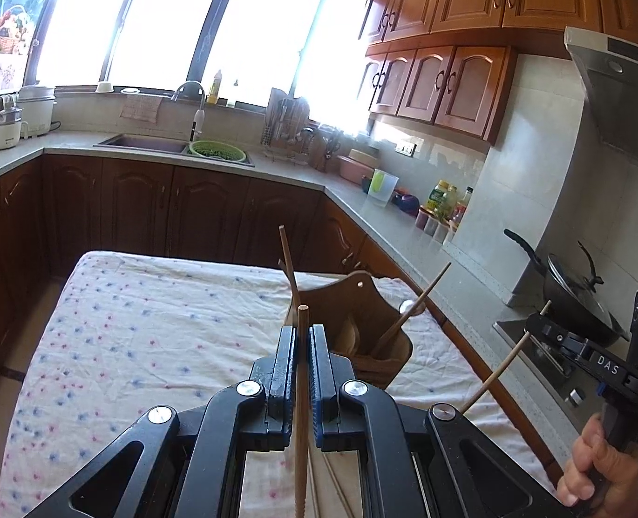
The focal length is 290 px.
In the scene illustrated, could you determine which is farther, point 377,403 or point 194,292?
point 194,292

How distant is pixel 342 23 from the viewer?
1.552 metres

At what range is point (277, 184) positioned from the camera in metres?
1.292

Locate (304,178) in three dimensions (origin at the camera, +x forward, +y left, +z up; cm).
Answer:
(137.0, 6.7, 39.4)

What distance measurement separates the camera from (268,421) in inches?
2.63

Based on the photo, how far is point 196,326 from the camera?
16.02 inches

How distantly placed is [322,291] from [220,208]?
3.523 feet

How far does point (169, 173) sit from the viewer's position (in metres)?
1.095

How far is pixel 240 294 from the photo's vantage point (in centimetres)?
51.4

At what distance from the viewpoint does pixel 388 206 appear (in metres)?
1.438

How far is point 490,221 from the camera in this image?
2.866ft

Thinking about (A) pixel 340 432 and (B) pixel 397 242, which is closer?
(A) pixel 340 432

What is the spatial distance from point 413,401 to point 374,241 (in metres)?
0.640

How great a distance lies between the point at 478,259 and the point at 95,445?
109.8 cm

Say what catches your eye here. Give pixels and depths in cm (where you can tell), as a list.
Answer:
- wooden chopstick [302, 416]
- table [136, 327]: 35.5 cm

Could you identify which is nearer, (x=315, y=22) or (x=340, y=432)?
(x=340, y=432)

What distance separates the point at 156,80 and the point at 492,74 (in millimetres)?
1869

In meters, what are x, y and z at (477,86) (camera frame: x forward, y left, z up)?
(0.851, -0.633, 0.668)
